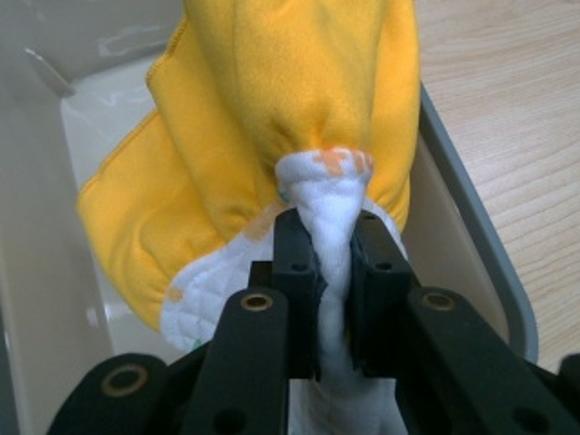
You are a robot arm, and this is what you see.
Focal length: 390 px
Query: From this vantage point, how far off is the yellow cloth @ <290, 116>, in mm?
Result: Roughly 82 mm.
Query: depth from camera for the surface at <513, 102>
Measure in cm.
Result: Looks like 26.3 cm.
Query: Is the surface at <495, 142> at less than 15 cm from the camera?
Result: No
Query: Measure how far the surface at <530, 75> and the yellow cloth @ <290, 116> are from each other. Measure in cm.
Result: I get 26.0 cm.
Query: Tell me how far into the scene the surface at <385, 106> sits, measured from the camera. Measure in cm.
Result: 12.3 cm.
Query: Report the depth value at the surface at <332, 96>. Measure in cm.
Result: 8.3 cm, roughly.
